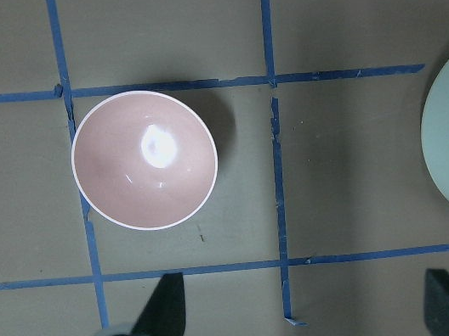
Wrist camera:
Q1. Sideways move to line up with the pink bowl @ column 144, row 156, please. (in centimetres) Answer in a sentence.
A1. In the left-right direction, the pink bowl @ column 144, row 156 is displaced from the claw by 16.1 cm left.

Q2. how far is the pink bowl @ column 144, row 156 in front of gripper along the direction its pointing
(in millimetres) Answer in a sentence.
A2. The gripper's remaining advance to be level with the pink bowl @ column 144, row 156 is 306 mm.

